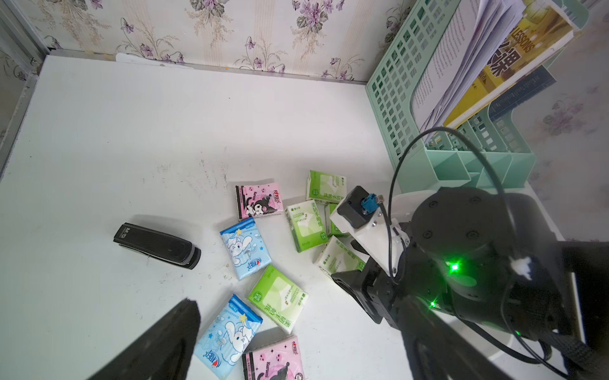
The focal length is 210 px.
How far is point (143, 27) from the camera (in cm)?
42.7
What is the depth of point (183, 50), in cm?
47.6
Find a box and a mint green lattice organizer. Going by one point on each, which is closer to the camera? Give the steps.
Box: pixel (303, 217), depth ~ 36.0 cm
Mint green lattice organizer: pixel (398, 74), depth ~ 48.1 cm
Comparison: 36.0 < 48.1
Answer: box
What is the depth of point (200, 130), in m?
0.41
